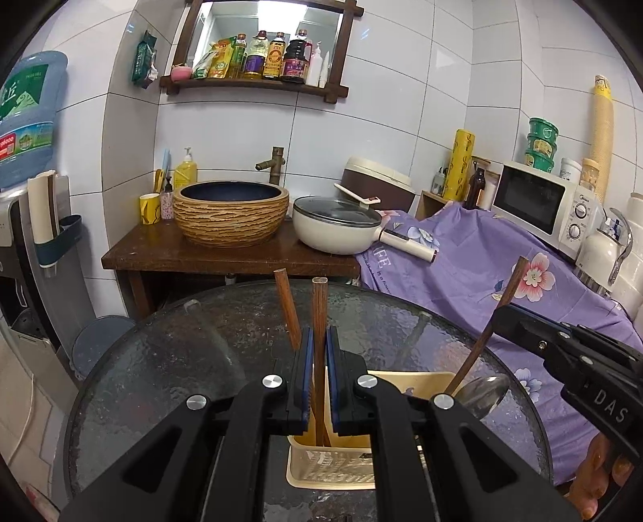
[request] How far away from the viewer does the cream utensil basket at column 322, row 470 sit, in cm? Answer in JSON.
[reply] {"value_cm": 15.2}
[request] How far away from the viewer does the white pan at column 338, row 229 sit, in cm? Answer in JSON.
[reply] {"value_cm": 67.2}
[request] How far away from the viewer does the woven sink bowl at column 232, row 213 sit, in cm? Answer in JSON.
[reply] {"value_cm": 59.9}
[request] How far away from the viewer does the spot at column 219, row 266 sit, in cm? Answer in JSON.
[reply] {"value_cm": 62.0}
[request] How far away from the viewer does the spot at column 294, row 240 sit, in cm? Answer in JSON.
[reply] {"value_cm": 80.1}
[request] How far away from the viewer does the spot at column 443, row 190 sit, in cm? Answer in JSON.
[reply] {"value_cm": 104.8}
